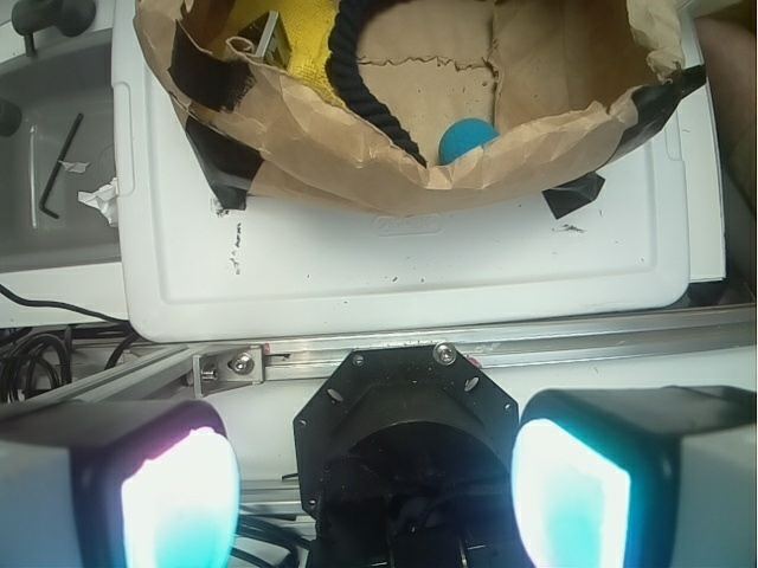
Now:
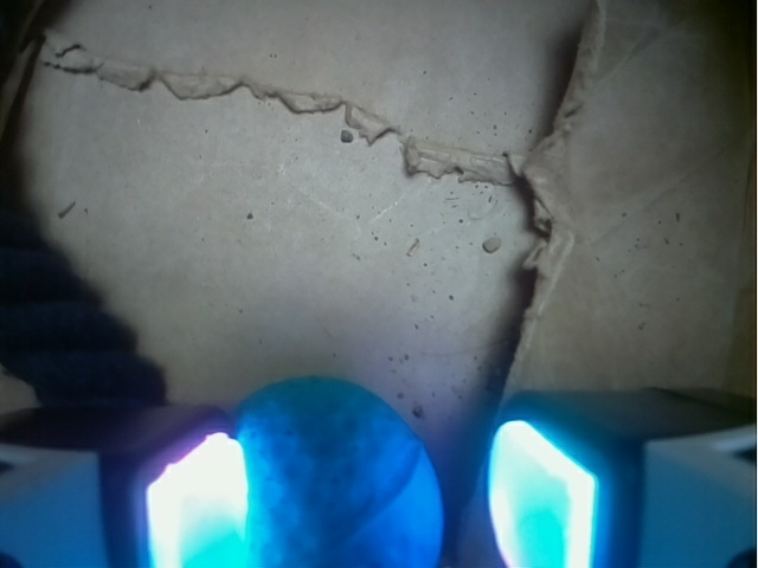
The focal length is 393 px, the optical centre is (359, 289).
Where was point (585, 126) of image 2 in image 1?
[503, 43]
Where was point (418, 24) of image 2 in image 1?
[450, 30]
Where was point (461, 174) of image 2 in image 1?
[471, 67]
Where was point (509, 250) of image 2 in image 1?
[490, 84]
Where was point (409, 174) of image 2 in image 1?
[457, 70]
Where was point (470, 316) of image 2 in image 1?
[483, 104]
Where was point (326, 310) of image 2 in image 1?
[443, 112]
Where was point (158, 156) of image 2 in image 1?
[393, 84]
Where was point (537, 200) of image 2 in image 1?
[493, 67]
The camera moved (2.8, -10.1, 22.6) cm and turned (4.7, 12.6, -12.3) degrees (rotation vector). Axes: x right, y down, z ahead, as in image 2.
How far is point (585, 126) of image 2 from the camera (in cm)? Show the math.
Match in image 1: (503, 43)
Lens distortion: too large to triangulate
Estimated depth ≈ 7.5 cm
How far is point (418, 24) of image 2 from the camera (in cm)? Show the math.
Match in image 1: (450, 30)
Lens distortion: too large to triangulate
Estimated depth ≈ 7.7 cm
